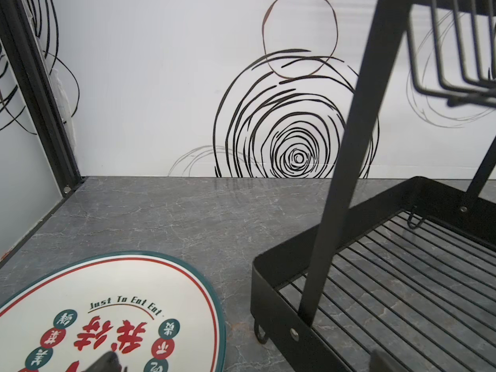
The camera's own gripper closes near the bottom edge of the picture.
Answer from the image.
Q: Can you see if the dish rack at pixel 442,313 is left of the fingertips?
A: No
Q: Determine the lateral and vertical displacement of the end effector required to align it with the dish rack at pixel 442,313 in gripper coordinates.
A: Right by 7.5 in, down by 4.4 in
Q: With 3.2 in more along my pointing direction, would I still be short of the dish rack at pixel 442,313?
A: Yes
